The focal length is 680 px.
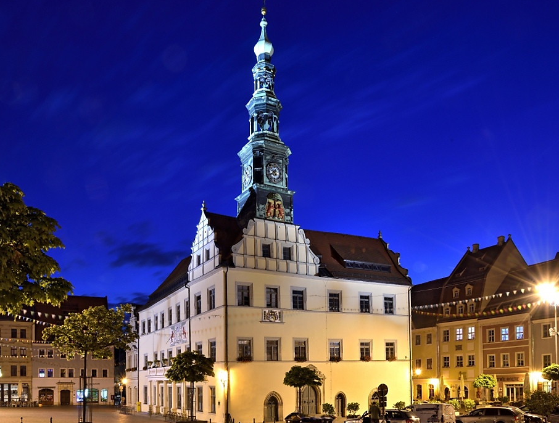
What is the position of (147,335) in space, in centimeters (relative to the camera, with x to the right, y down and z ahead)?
(-1286, 1208, 6611)

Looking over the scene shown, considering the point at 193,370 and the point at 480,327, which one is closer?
the point at 193,370

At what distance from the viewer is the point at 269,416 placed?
47.2 m

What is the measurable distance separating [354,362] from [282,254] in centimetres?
1022

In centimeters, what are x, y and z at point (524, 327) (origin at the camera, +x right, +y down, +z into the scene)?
(2221, 1053, 6109)

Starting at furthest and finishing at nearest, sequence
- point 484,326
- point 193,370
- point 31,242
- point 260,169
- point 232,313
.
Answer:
point 484,326, point 260,169, point 232,313, point 193,370, point 31,242

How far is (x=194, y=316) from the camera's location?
5178 cm

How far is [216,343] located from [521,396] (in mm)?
30401

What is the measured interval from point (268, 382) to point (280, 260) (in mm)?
8877

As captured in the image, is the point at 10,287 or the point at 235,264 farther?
the point at 235,264

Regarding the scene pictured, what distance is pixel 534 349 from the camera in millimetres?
59534

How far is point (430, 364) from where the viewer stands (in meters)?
72.7

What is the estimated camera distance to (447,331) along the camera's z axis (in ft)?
234

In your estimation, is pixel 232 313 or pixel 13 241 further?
pixel 232 313

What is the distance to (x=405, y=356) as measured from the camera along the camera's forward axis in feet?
182

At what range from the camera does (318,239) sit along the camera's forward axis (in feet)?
186

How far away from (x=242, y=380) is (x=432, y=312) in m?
33.7

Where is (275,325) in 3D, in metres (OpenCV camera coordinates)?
(-0.29, 8.22, 48.83)

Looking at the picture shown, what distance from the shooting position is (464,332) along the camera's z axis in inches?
2698

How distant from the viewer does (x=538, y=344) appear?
2332 inches

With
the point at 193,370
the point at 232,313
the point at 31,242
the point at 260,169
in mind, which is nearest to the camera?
the point at 31,242

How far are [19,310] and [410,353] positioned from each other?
43252 millimetres

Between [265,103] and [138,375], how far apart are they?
30241 millimetres
